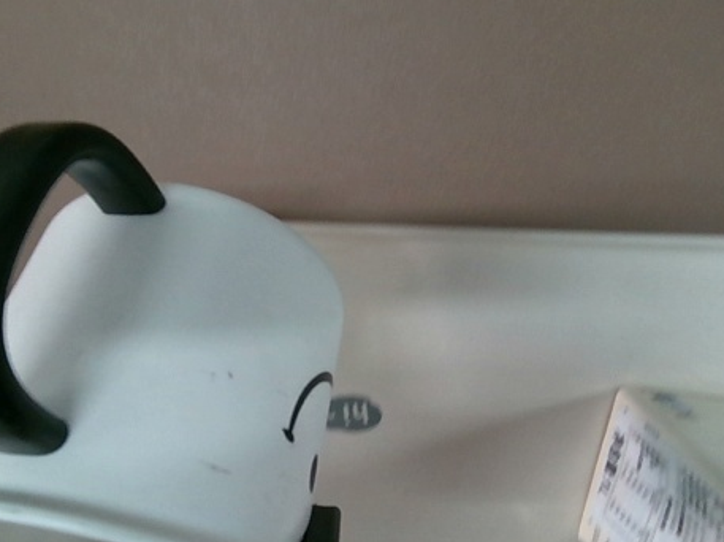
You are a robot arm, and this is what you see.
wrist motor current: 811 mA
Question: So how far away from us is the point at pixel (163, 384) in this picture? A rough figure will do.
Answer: 116 mm

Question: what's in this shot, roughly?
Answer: A rounded white object with a black handle and a simple drawn face sits by a pale surface, with part of a box showing at the lower right and a brownish wall behind.

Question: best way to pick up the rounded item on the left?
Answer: Grip it by the curved black handle and lift it steadily.

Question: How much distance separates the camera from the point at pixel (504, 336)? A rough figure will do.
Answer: 244 mm

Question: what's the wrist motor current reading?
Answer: The wrist motor current is 811 mA.

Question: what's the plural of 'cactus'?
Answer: Cacti or cactuses

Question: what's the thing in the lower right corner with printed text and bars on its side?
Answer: It looks like a box with a printed barcode label.

